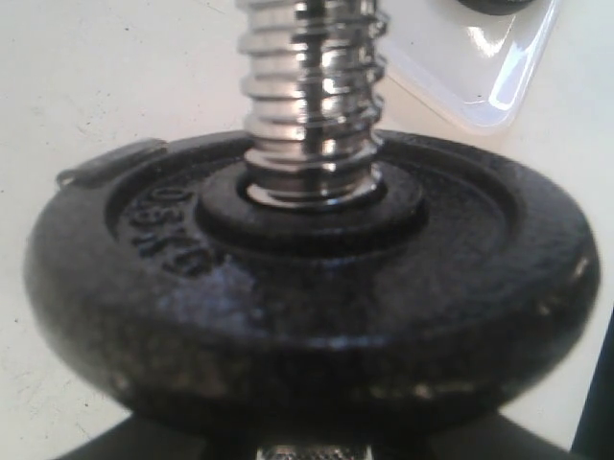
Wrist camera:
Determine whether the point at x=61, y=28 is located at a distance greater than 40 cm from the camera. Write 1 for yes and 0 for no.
0
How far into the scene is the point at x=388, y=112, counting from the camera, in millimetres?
about 230 mm
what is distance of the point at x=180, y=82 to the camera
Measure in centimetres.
about 19.9 cm
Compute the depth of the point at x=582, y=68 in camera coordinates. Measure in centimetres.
about 29.2 cm
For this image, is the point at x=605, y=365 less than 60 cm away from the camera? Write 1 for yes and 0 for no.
1
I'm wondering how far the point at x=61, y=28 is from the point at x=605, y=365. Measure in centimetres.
about 32.1 cm
